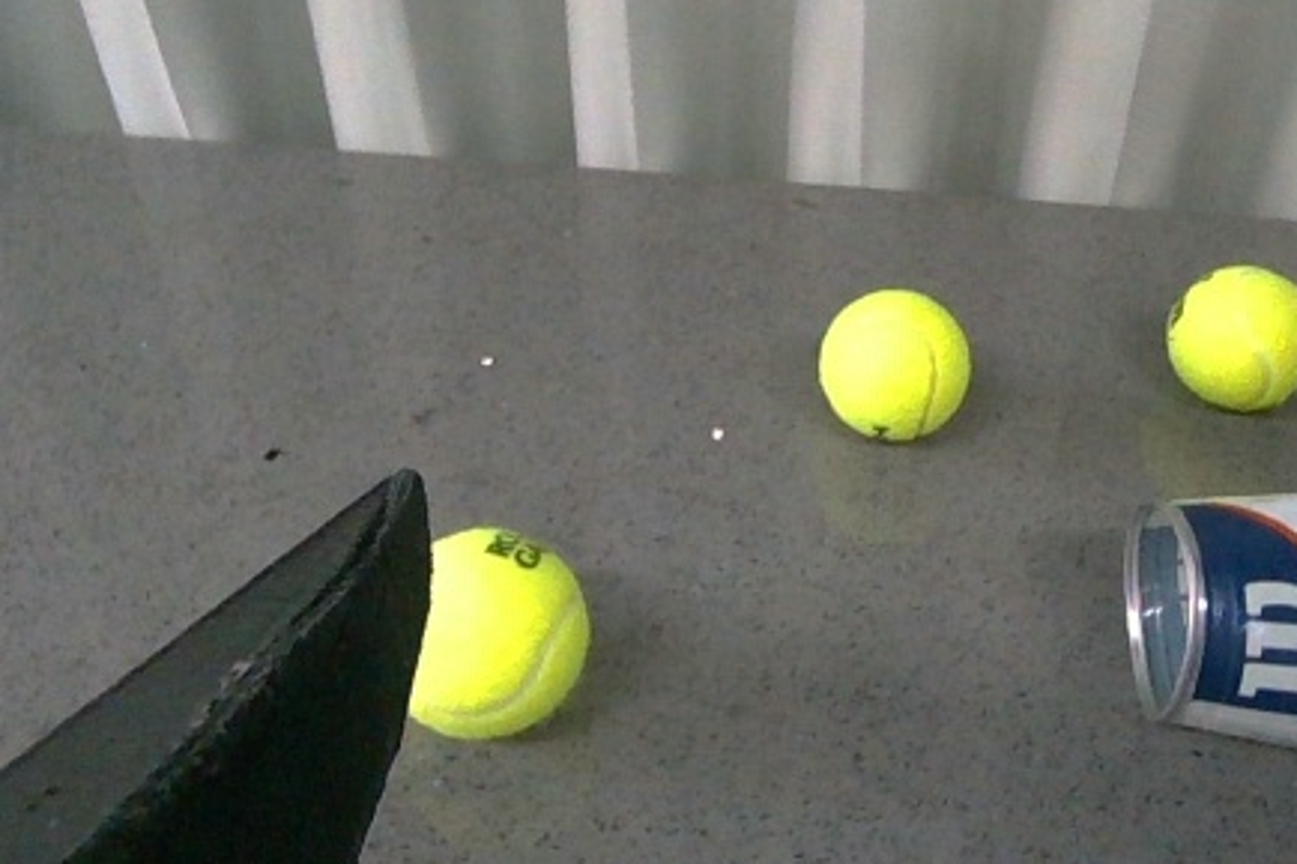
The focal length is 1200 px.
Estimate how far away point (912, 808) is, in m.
0.38
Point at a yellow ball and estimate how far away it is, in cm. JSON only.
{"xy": [509, 632], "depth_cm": 36.4}
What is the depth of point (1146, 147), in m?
0.73
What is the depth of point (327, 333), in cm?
58.3
